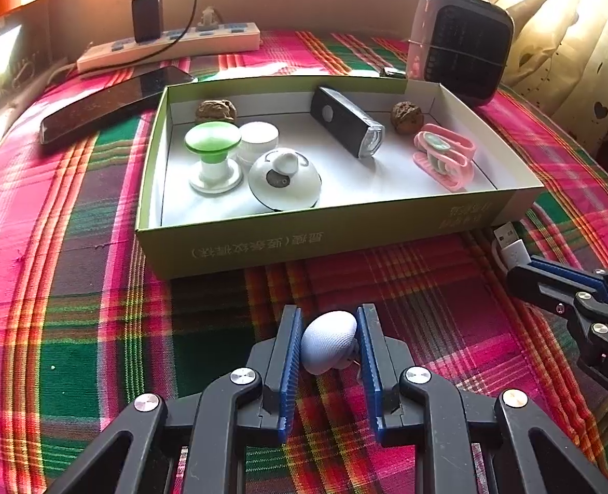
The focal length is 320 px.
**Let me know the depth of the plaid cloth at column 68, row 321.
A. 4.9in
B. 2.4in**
A

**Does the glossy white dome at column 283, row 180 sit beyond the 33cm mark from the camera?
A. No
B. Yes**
A

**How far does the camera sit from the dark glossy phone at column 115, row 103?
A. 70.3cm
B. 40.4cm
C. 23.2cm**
C

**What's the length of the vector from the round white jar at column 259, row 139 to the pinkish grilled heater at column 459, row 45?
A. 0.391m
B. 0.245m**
B

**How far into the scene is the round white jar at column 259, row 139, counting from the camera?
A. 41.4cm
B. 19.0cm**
B

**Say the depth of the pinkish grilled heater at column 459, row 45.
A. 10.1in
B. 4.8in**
A

